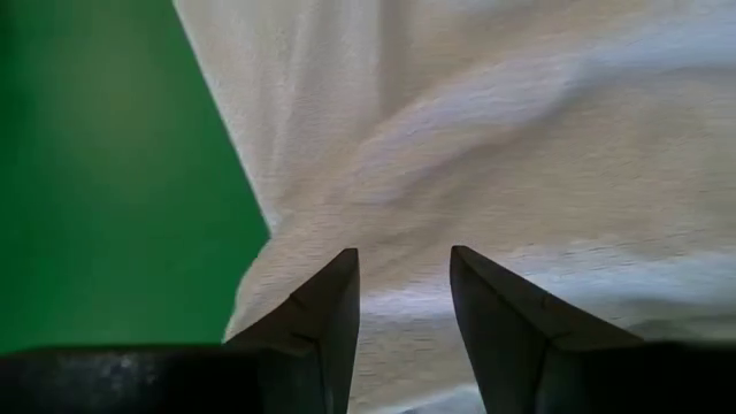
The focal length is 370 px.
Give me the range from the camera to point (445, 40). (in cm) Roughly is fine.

21

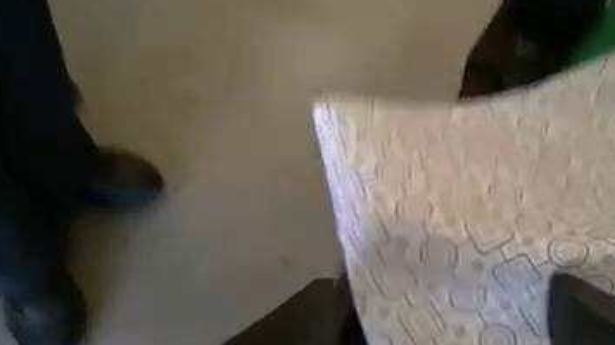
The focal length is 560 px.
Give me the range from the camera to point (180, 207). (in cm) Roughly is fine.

102

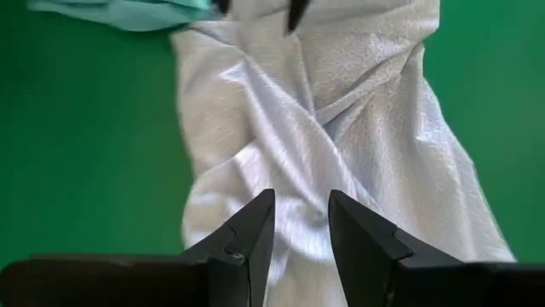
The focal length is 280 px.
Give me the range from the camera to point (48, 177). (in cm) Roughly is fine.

25

